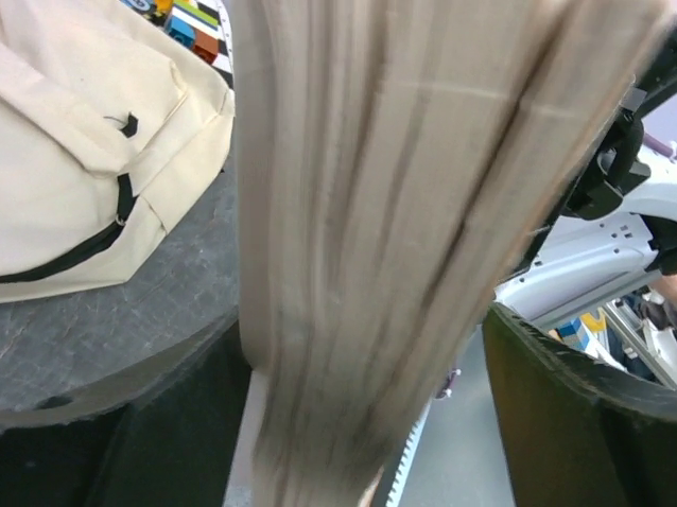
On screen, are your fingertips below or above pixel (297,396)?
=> above
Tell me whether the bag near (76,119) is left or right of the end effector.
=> left
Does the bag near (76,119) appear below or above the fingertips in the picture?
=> above
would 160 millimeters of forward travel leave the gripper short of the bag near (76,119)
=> yes
